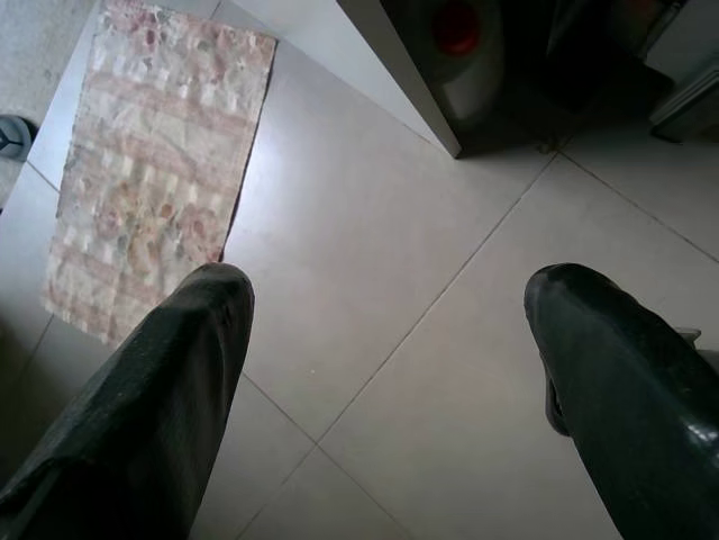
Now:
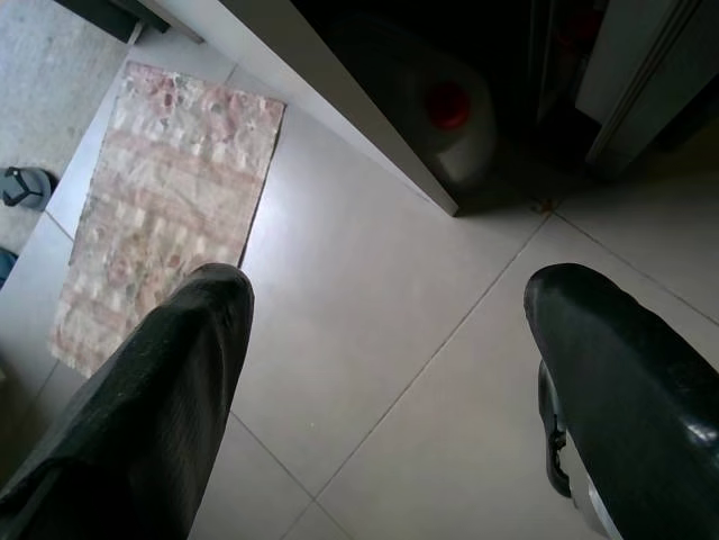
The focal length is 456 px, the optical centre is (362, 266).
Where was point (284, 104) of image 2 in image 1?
[276, 39]
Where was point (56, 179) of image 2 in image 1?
[36, 127]
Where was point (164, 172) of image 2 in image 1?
[150, 117]
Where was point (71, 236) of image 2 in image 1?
[56, 187]
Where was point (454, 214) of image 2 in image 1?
[456, 155]
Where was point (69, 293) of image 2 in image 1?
[58, 246]
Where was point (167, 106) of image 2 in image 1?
[150, 44]
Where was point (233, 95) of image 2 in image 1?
[220, 30]
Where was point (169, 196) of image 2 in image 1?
[157, 142]
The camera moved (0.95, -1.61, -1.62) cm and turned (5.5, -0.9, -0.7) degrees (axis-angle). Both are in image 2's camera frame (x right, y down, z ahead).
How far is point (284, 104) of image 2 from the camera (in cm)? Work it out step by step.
Match in image 1: (276, 39)
Lens distortion: small
Without the rotation = (276, 39) rotated by (-5.5, 0.9, 0.7) degrees = (289, 91)
Shift in y = 91 - 104 = -13 px
Pixels from centre = 91 - 266 = -175 px
Depth = (focal length × move down - pixels from centre × move ahead) / shift = (456 × (-1.61) - (-175) × (-1.62)) / (-13) = (-734.16 - 283.5) / (-13) = -1017.66 / (-13) = 78.3 cm
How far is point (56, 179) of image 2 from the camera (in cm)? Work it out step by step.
Match in image 1: (36, 127)
Lens distortion: small
Without the rotation = (36, 127) rotated by (-5.5, 0.9, 0.7) degrees = (56, 171)
Shift in y = 171 - 179 = -8 px, too small to triangulate
Depth ≈ 102.8 cm
